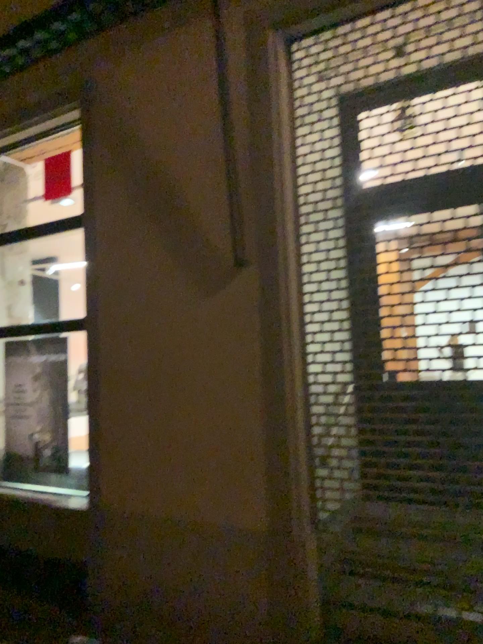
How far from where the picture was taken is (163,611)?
3480mm

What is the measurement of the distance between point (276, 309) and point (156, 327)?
0.90 meters

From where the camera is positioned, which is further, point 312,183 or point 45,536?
point 45,536

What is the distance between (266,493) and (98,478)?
1.37 metres

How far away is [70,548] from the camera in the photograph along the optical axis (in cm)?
392

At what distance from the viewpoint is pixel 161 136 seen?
3.75 m

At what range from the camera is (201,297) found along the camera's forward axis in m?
3.51

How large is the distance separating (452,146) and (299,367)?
4.90 feet

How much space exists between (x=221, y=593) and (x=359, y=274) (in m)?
2.10

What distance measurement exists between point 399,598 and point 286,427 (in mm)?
1089

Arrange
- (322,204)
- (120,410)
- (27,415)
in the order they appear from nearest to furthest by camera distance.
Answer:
(322,204), (120,410), (27,415)

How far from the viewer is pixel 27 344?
468 centimetres

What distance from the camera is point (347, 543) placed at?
312 centimetres

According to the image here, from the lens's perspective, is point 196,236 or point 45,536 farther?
point 45,536

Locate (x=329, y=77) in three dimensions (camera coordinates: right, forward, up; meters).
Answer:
(0.55, 3.33, 1.46)

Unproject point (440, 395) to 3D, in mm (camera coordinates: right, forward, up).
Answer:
(1070, 2896, -428)

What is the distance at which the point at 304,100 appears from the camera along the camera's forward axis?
133 inches

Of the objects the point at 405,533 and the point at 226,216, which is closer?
the point at 405,533

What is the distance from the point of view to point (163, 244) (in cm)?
369

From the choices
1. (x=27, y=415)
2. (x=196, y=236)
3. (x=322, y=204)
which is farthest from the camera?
(x=27, y=415)

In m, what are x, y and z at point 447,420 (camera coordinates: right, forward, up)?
(1.10, 2.87, -0.56)

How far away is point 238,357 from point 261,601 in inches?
56.4

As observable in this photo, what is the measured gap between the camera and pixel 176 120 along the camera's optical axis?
3693mm
